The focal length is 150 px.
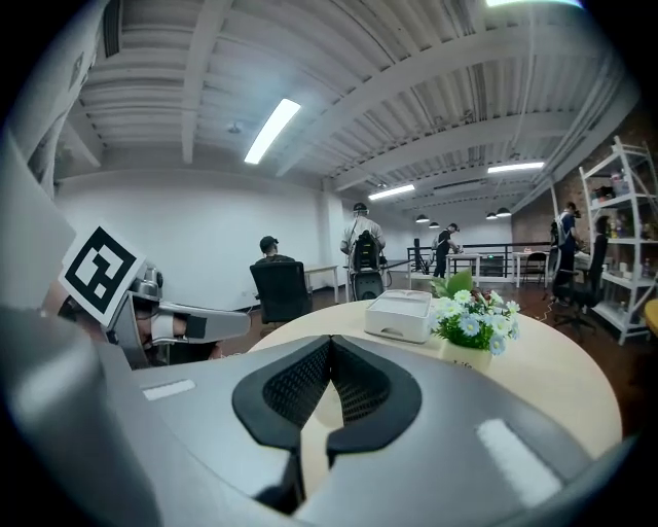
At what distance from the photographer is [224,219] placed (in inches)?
90.13

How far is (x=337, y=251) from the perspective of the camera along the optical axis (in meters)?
3.79

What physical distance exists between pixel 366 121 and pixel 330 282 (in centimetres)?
335.8

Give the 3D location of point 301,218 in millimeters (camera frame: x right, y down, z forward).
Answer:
(-683, -930, 3386)

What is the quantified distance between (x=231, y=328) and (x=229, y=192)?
3.04m

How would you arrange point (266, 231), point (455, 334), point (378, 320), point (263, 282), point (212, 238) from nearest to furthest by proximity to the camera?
point (455, 334)
point (378, 320)
point (263, 282)
point (212, 238)
point (266, 231)

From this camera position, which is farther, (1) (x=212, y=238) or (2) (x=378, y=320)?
(1) (x=212, y=238)

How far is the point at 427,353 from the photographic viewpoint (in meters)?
0.33

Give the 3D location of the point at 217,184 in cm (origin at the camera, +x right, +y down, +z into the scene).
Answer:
(-196.8, -129.3, 215.3)

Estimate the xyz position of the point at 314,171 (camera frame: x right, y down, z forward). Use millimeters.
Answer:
(-431, -2115, 3395)

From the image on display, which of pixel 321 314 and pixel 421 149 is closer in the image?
pixel 321 314

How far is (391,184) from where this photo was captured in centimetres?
425.6

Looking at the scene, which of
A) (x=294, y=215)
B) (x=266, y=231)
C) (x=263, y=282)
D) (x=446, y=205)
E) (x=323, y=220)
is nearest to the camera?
(x=263, y=282)

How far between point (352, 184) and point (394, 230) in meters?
2.27

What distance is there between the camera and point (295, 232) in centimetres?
328.2

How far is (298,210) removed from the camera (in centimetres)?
333.1

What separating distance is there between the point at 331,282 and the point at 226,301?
2.36 meters

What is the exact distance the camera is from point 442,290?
0.31m

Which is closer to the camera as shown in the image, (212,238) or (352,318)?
(352,318)

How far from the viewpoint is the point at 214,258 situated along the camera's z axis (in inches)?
85.93

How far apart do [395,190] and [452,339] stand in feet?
12.21

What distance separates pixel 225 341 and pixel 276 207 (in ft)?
8.20

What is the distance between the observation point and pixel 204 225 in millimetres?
2057
